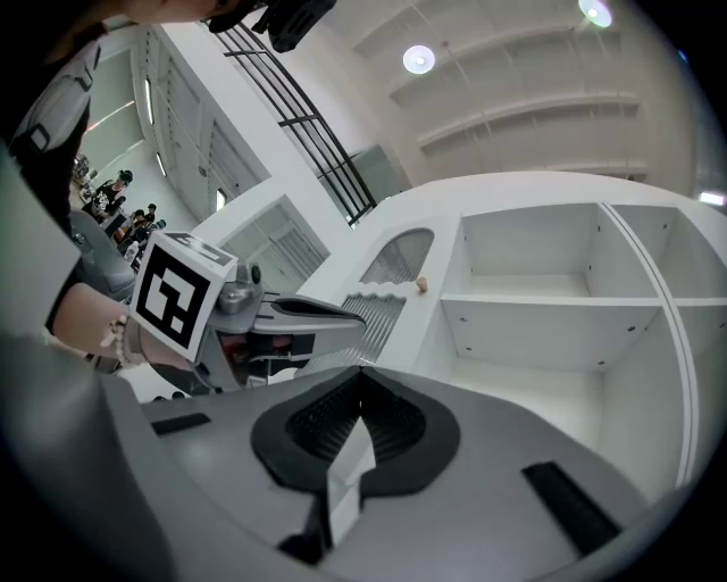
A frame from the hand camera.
(1) please estimate depth for the knob at column 423, row 287
Roughly is fine.
Solution: 30 centimeters
(2) Please report the distance between the lens and the point at column 322, row 363. Roughly is fine.
Solution: 32 centimeters
(3) How far from the camera would you say the point at column 348, row 324 is? Roughly is fine.
Solution: 15 centimeters
(4) I want the one farther from the camera, the point at column 281, row 251 or the point at column 274, row 180.
Solution: the point at column 281, row 251
(5) Hey, which is nearer the camera, the point at column 479, row 251 or the point at column 416, row 208?
Solution: the point at column 479, row 251
